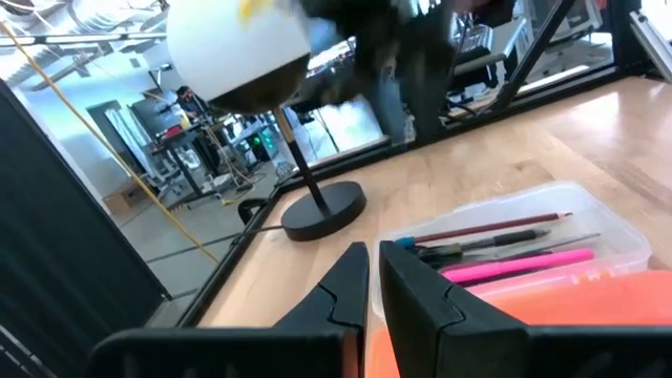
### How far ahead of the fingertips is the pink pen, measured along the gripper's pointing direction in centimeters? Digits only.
17.5

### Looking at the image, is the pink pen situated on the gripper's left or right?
right

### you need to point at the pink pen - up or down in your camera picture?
down

